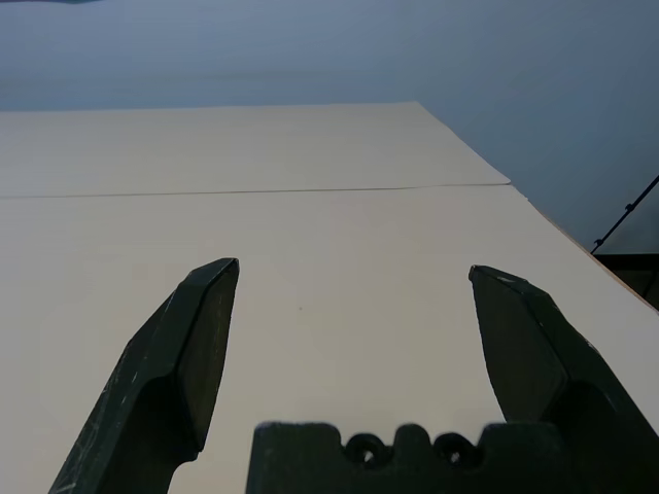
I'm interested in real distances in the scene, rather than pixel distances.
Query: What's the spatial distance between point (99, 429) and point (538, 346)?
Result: 8.5 centimeters.
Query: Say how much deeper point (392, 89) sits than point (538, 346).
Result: 77.3 centimeters.
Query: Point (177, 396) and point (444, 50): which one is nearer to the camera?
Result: Point (177, 396).
